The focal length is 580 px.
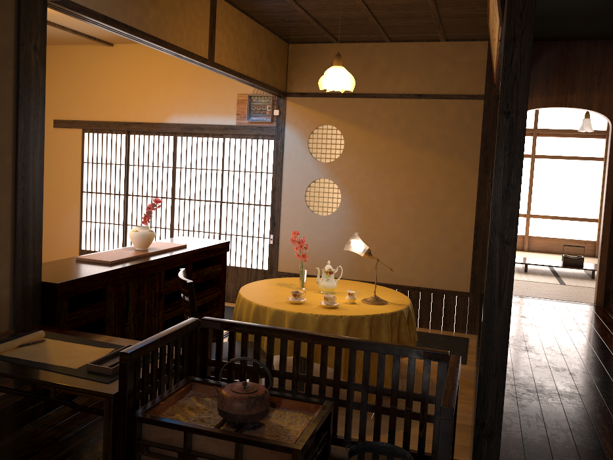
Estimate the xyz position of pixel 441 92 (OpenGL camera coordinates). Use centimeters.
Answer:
(141, 143, -606)

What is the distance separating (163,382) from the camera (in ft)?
7.97

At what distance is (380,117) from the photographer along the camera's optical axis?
6.27 m

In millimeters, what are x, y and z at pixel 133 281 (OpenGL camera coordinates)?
(-1130, -335, -3792)

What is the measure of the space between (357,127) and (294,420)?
456 cm

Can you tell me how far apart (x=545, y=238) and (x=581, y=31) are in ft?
16.9

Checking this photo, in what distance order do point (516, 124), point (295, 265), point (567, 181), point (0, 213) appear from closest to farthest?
point (516, 124) < point (0, 213) < point (295, 265) < point (567, 181)

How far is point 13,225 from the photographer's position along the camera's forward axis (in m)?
2.90

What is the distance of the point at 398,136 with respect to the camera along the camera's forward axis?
623 centimetres

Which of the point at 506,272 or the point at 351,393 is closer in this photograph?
the point at 506,272

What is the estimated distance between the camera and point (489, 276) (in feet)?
7.64

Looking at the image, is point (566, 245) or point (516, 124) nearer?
point (516, 124)

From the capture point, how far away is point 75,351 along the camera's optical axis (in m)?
2.61

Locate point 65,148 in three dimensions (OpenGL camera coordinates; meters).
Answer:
(-3.13, 1.06, -7.49)

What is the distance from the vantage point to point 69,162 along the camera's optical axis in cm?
749

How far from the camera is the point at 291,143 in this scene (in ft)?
21.6

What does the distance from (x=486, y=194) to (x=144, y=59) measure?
14.2 ft

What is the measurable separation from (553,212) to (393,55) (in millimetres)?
9042

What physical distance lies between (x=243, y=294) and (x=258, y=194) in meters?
4.46

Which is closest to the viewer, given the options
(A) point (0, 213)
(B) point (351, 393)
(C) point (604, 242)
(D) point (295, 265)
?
(B) point (351, 393)

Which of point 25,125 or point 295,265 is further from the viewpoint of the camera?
point 295,265

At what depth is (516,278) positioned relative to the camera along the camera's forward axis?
7187 mm

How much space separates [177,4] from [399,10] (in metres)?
1.94
